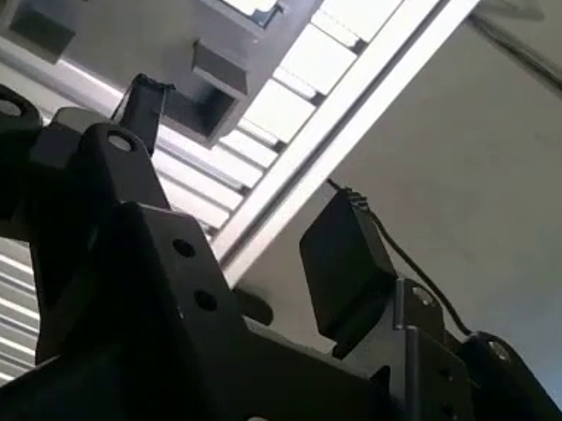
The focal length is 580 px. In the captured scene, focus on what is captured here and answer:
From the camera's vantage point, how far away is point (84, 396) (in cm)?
6.6

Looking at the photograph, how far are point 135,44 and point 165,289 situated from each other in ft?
0.891

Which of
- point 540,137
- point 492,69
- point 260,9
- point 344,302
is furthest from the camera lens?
point 540,137

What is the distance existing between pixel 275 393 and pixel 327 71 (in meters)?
0.294

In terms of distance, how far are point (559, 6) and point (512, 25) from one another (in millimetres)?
92

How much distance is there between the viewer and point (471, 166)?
1371 mm

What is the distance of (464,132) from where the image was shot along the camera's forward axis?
131.8 cm

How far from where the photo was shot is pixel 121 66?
0.323m

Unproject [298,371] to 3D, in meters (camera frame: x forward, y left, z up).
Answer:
(0.084, -0.002, -0.023)

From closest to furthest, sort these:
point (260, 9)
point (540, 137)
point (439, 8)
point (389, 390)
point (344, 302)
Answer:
point (389, 390) < point (344, 302) < point (260, 9) < point (439, 8) < point (540, 137)

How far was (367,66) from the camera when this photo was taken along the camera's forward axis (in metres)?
0.347

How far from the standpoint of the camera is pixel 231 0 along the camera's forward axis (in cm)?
29.5

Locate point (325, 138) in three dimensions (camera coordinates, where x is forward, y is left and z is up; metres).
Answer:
(0.375, -0.028, 0.046)

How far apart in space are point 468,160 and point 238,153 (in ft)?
3.576

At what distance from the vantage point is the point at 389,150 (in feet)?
4.352

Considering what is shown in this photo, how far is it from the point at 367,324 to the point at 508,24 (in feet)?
3.974

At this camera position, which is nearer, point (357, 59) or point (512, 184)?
point (357, 59)

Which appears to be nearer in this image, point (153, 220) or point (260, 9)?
point (153, 220)

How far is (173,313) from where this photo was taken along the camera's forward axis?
7.2 cm

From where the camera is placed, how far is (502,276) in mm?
1587

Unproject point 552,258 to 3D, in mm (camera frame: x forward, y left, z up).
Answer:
(1563, -694, -122)

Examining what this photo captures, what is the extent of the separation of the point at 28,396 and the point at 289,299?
1.504m

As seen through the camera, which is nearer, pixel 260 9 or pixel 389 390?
pixel 389 390
